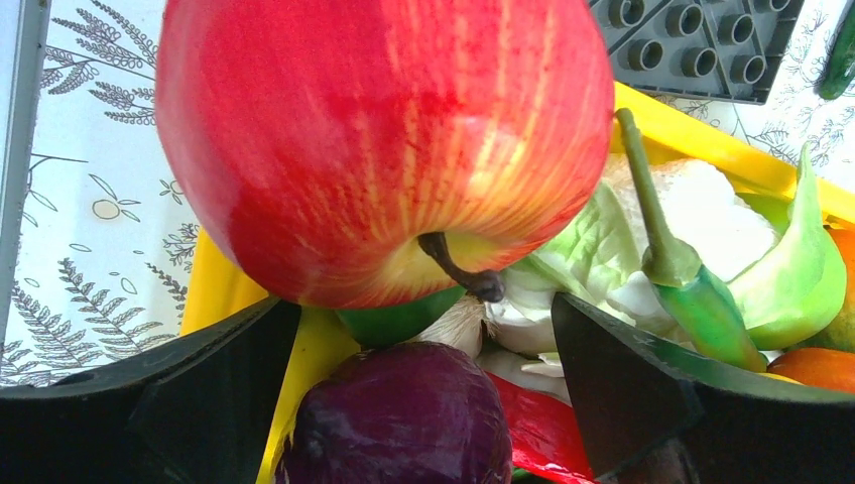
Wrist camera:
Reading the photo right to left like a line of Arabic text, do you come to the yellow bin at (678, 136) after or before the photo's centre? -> Before
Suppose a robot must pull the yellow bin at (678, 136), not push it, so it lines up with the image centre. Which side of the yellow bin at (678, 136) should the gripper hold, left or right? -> Left
